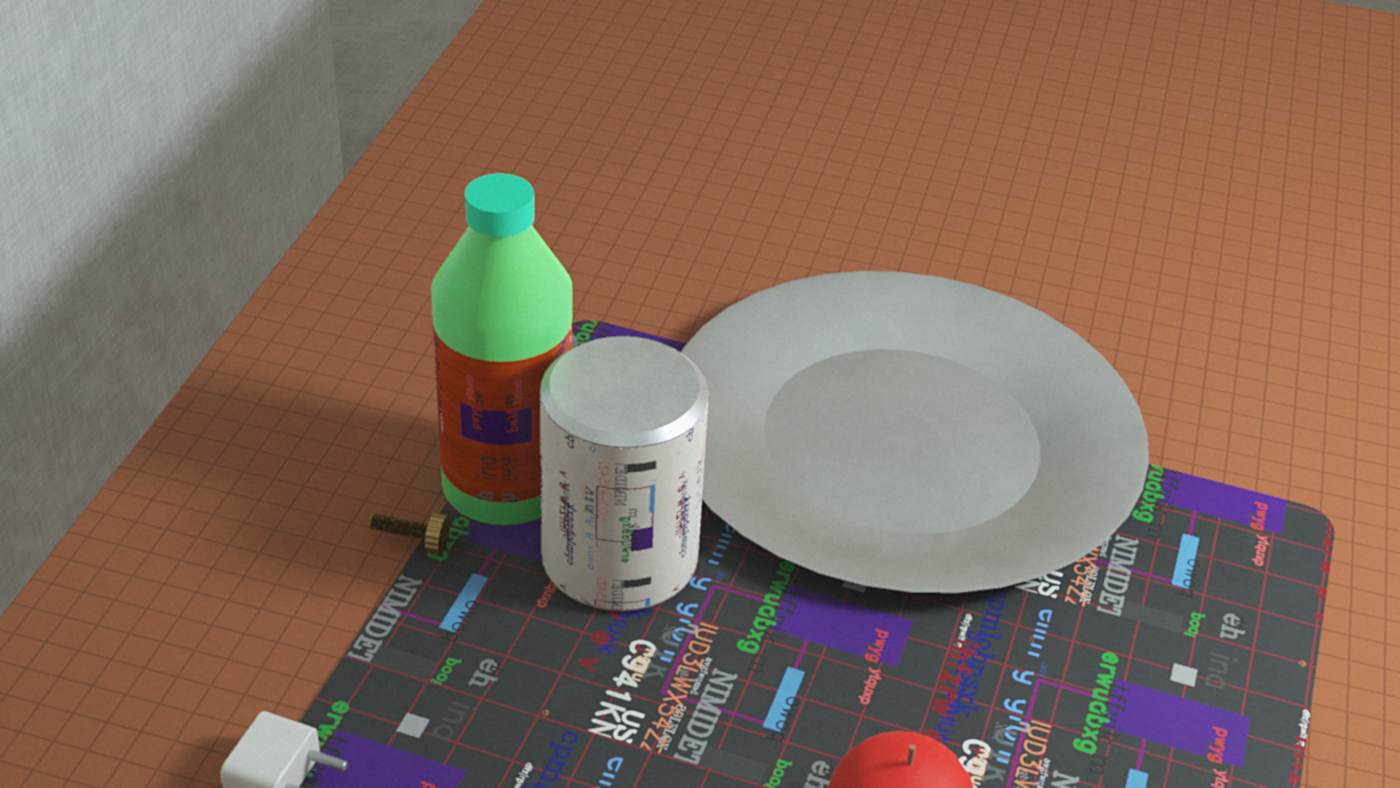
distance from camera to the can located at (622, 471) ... 0.82 m
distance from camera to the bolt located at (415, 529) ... 0.90 m
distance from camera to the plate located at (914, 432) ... 0.98 m
